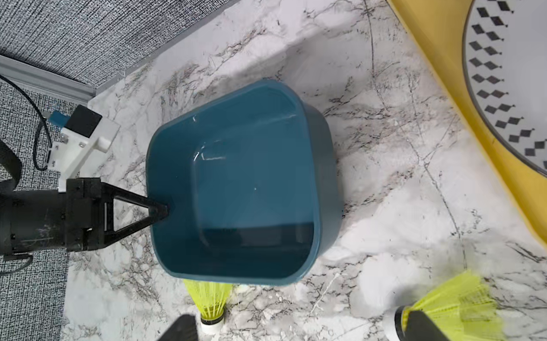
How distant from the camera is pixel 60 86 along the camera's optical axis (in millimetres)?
756

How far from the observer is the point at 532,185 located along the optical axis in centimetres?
19.0

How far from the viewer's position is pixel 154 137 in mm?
357

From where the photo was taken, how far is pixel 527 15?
0.641 ft

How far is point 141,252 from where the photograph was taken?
0.510 m

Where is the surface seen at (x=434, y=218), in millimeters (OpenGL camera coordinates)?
(135, -37, -232)

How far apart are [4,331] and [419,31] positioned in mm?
906

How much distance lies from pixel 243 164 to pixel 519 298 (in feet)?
0.923

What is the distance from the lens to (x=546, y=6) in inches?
7.51

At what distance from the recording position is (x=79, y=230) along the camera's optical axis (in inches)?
11.19

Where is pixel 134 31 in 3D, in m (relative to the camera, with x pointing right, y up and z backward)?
(-0.267, 0.253, -0.589)

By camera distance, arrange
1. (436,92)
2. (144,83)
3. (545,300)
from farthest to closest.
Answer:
(144,83) > (436,92) > (545,300)

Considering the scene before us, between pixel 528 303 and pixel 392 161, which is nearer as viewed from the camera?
pixel 528 303

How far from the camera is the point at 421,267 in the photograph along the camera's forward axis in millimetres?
233

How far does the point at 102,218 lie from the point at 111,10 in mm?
416

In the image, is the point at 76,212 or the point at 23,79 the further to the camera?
the point at 23,79

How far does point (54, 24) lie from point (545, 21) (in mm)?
748

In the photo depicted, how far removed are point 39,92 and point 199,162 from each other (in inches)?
23.54

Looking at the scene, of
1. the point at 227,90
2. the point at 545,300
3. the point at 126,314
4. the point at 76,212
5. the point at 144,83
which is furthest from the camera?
the point at 144,83

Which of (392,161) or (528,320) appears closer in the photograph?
(528,320)

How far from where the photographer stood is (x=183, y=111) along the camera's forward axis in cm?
49.6

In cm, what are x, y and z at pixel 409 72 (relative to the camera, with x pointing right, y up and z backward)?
(12.9, 8.6, -26.2)

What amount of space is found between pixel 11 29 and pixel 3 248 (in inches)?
21.62
